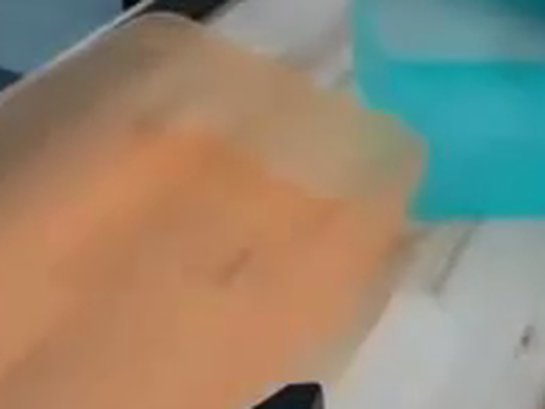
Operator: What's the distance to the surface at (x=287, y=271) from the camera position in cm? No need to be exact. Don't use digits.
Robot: forty-eight centimetres
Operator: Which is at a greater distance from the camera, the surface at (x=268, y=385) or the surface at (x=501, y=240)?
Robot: the surface at (x=501, y=240)
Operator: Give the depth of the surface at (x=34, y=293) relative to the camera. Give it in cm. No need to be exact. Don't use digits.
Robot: forty-six centimetres
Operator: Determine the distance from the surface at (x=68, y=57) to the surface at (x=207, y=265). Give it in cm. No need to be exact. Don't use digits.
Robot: thirteen centimetres
